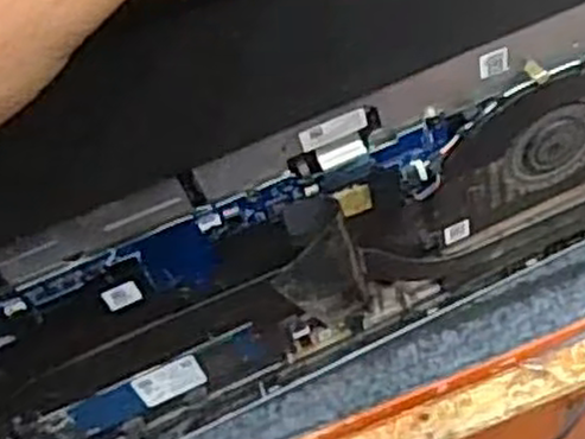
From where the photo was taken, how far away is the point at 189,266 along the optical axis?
0.28 meters

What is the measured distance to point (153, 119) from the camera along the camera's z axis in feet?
0.79

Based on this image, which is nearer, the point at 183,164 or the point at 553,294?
the point at 183,164

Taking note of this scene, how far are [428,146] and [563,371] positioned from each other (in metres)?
0.12

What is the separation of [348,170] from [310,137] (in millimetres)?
20

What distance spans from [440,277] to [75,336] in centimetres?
13.8

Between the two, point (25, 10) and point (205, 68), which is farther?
point (205, 68)

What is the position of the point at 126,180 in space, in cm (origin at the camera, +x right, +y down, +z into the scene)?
(-4.6, -1.2, 25.3)

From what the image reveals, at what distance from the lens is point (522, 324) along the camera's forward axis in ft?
1.16

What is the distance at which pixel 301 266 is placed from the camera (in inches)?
11.12

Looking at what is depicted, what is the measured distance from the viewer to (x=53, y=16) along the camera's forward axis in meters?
0.16

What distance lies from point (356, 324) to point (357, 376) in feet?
0.08

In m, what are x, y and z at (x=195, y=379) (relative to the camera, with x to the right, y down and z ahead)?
(-0.033, 0.056, 0.331)

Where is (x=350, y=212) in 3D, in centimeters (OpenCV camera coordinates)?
(2.0, -0.3, 28.7)

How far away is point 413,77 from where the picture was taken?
263 millimetres

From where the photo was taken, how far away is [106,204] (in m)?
0.26

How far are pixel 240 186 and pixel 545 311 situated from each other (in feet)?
0.51

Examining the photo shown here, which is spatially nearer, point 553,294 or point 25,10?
point 25,10

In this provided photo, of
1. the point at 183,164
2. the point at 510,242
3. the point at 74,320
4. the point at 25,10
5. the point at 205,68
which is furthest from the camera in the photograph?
the point at 510,242

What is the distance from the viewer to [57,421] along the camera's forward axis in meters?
0.32

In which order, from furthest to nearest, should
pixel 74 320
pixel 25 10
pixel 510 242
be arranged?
pixel 510 242 → pixel 74 320 → pixel 25 10

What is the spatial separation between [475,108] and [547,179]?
58 millimetres

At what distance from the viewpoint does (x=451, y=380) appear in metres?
0.35
